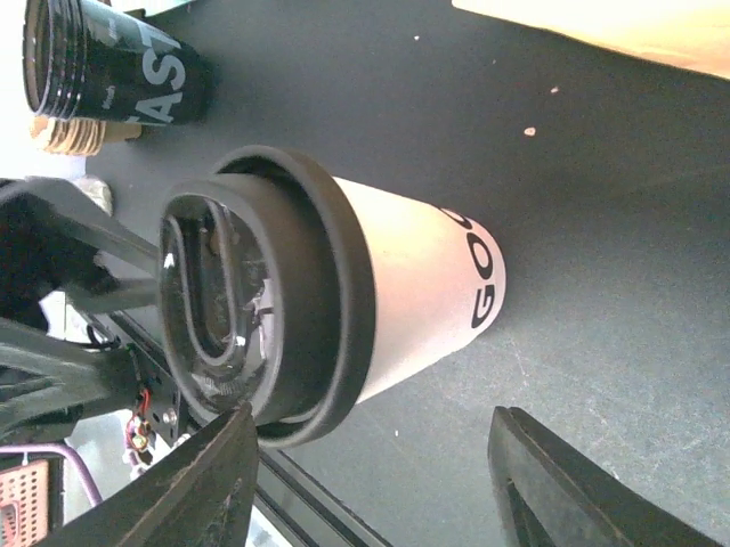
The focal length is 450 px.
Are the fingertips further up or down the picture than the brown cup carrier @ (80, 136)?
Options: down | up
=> down
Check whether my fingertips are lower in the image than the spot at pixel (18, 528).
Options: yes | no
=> no
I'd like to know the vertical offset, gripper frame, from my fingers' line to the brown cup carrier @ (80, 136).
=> 0.9 cm up
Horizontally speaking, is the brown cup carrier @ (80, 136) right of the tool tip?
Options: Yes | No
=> No
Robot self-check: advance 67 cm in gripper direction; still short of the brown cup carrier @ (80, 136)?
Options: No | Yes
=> No
